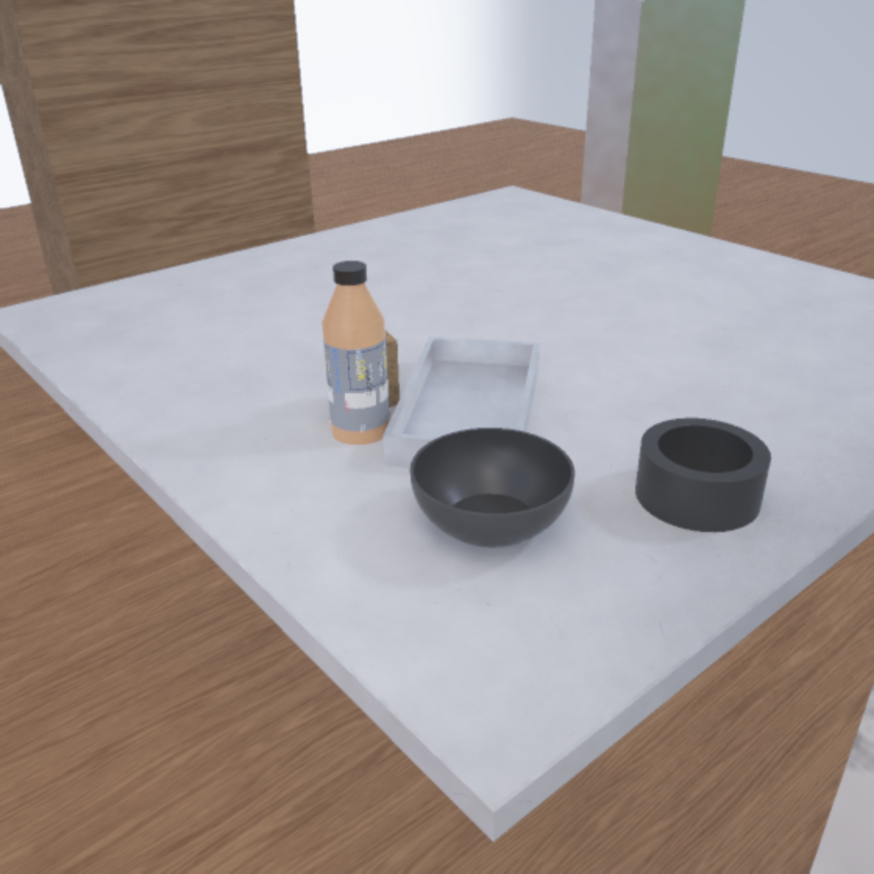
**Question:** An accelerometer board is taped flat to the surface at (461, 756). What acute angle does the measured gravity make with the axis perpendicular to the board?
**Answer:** approx. 0 degrees

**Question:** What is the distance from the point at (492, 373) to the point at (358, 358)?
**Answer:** approx. 21 centimeters

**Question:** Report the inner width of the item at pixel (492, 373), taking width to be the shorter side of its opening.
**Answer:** approx. 11 centimeters

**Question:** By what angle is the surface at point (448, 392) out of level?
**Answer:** approx. 0 degrees

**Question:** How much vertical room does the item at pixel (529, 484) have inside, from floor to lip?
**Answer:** approx. 5 centimeters

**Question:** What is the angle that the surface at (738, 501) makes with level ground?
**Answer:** approx. 90 degrees

